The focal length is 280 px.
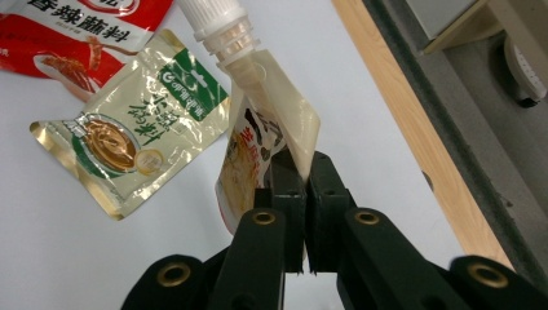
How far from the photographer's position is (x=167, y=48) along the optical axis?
1.026ft

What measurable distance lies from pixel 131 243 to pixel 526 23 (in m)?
1.463

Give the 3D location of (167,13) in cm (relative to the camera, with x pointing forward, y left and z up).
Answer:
(37.4, 14.2, 18.9)

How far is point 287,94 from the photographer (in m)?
0.090

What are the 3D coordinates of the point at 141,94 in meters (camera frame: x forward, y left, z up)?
(0.309, 0.146, 0.066)

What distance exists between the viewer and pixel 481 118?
1.366 meters

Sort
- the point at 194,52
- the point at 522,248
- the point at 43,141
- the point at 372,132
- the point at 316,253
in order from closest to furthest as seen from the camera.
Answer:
the point at 316,253
the point at 43,141
the point at 194,52
the point at 372,132
the point at 522,248

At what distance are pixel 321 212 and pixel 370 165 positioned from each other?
1.070 ft

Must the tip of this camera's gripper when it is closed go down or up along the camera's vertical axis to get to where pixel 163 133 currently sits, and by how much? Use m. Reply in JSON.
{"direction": "up", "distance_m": 0.030}

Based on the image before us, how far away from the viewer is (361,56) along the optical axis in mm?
468

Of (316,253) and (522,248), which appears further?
(522,248)

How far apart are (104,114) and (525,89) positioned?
1.899m

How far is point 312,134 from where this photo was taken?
9.0 centimetres

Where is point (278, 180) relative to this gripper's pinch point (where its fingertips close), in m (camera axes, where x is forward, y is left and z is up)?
(-0.027, 0.007, -0.001)

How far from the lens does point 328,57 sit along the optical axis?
1.391 feet

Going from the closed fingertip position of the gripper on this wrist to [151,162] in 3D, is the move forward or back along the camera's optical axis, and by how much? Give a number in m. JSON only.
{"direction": "forward", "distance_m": 0.183}

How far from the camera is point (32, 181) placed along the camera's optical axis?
10.65 inches

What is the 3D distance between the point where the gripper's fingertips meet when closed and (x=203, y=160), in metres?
0.228

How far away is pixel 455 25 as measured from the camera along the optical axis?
1.244m

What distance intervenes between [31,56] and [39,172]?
0.122 meters

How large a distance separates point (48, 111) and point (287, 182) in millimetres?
325

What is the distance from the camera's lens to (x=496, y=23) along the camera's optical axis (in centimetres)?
142.1

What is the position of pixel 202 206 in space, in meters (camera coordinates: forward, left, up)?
(0.306, 0.077, -0.056)

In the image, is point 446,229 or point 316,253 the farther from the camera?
point 446,229

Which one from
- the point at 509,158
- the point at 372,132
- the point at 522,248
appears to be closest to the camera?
the point at 372,132

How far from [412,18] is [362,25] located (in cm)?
113.1

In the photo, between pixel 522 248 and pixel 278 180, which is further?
pixel 522 248
